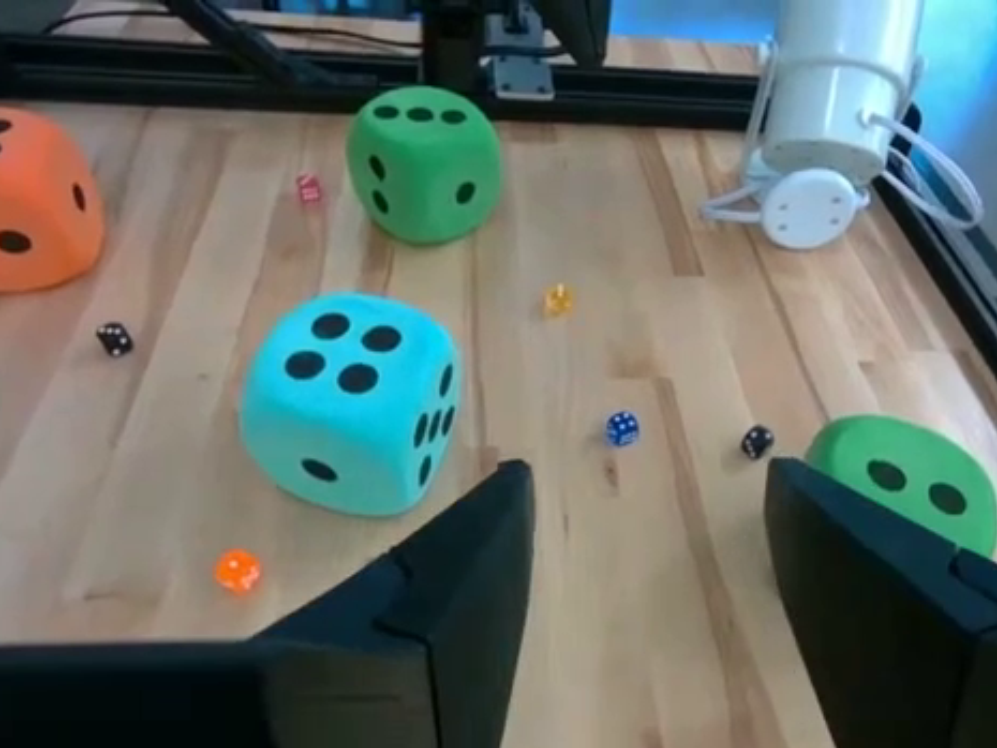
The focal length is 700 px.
the teal die at (352, 378) left or right of hand - Left.
in-plane offset from the gripper's centerline to the bright green die at (423, 153) - Left: 0.122 m, up: 0.037 m.
TCP to the bright green die at (423, 153) along tool axis - 0.367 m.
axial distance tip to the teal die at (352, 378) - 0.193 m.
